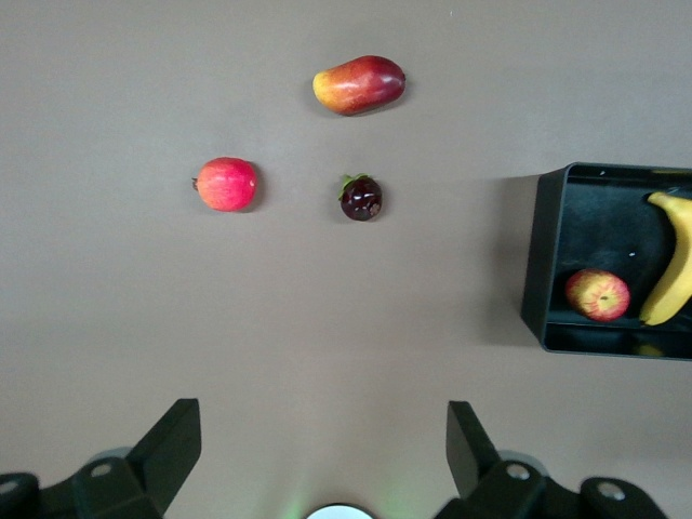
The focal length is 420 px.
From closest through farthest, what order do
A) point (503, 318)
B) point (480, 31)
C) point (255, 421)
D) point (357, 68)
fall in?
point (357, 68) → point (480, 31) → point (503, 318) → point (255, 421)

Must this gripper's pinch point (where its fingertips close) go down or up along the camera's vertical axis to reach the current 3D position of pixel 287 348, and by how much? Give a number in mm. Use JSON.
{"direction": "down", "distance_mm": 72}

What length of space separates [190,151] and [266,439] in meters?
0.47

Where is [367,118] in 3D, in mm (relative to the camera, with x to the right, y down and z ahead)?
(25, -208, 598)

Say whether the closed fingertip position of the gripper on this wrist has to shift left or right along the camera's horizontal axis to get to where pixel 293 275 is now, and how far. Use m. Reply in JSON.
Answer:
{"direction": "left", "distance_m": 0.075}

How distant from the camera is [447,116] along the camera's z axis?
0.59m

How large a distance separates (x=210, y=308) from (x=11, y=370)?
1.184 ft

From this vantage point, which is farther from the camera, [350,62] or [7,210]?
[7,210]

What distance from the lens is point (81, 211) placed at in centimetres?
63.9

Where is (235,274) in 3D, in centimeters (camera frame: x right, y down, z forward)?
(-17.6, 1.5, 64.7)

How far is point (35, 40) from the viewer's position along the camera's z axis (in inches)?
23.56

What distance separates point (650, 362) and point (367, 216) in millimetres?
500

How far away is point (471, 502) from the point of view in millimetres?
87

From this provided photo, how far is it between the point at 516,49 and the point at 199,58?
0.45m

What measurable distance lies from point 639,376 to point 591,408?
87 millimetres

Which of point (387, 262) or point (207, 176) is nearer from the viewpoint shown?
point (207, 176)

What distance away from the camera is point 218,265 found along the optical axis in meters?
0.65

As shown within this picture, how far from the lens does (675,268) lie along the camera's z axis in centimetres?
59.3

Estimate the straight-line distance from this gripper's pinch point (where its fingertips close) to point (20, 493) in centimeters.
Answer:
9.5

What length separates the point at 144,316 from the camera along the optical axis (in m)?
0.67

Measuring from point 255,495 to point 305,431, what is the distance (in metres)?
0.15

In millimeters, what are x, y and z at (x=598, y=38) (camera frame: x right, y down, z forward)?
(340, -309, 568)

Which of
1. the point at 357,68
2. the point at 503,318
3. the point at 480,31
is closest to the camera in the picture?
the point at 357,68

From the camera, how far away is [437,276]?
0.64 metres

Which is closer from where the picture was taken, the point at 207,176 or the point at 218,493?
the point at 207,176

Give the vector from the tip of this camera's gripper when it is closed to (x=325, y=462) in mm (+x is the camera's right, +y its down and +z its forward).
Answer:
(-29, 269, 533)

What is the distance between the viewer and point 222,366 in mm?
675
